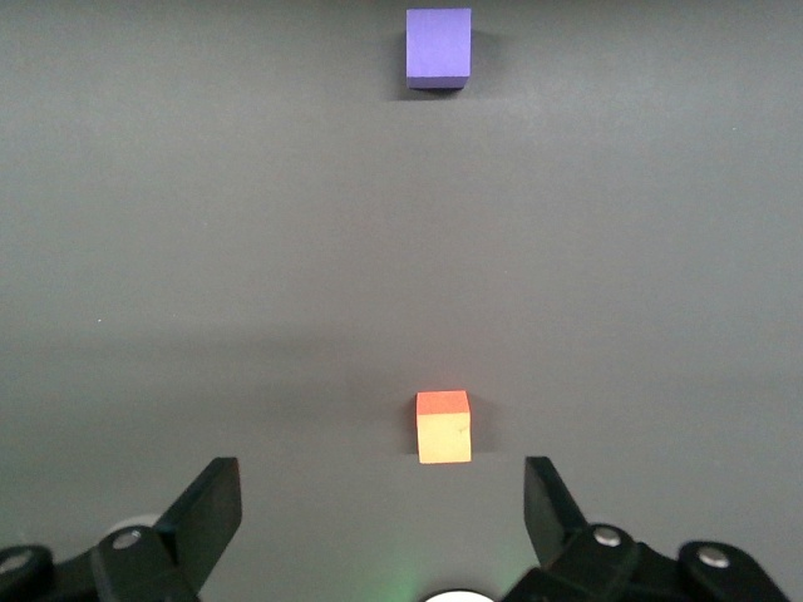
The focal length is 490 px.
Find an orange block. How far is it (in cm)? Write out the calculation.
Position in the image: (442, 410)
Endpoints: (442, 392), (444, 462)
Span in the image = sqrt((444 - 442)^2 + (462 - 392)^2) = 70 px
Real span: about 8.2 cm
Depth = focal length * real span / span in the image = 490 * 8.2 / 70 = 57.4 cm
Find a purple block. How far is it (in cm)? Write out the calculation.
Position in the image: (439, 31)
Endpoints: (407, 48), (469, 48)
Span in the image = 469 - 407 = 62 px
Real span: about 6.0 cm
Depth = focal length * real span / span in the image = 490 * 6.0 / 62 = 47.4 cm
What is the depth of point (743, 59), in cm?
50.7
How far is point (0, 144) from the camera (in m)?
0.550
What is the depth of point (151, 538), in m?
0.106
